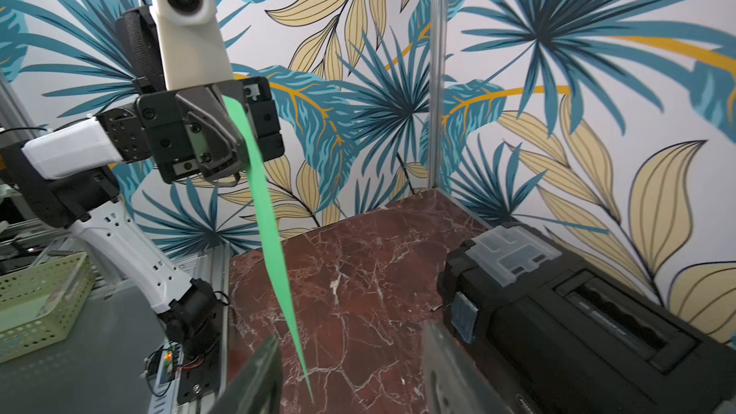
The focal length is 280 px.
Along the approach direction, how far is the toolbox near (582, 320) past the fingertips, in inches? 7.2 in
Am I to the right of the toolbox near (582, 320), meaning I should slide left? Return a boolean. false
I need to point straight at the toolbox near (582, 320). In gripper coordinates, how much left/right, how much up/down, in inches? 11.8 in to the right, then 8.9 in down
